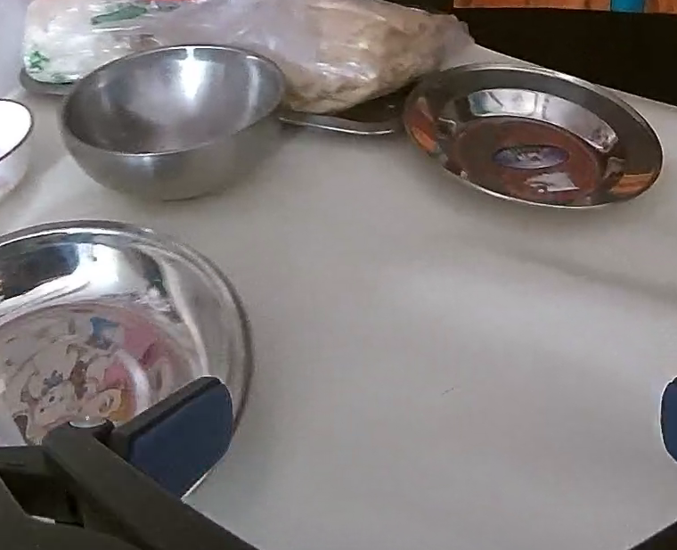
which nearer pixel (x=73, y=274) vs pixel (x=34, y=520):
Pixel (x=34, y=520)
pixel (x=582, y=380) depth:
26.6 centimetres
pixel (x=73, y=274) to pixel (x=656, y=201) dist:
31.9 centimetres
